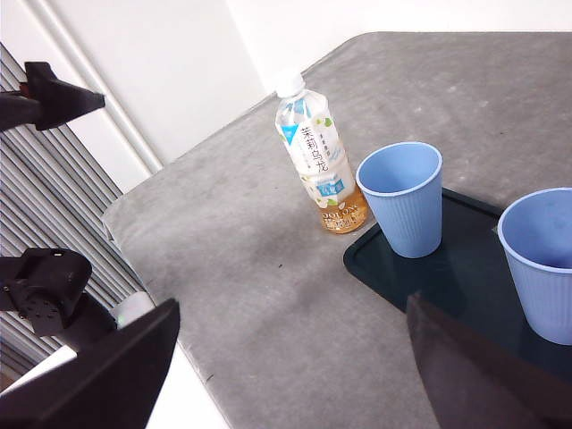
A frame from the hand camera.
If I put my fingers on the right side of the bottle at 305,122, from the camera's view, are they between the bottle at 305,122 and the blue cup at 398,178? Yes.
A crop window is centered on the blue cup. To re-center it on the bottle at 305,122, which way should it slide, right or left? Left.
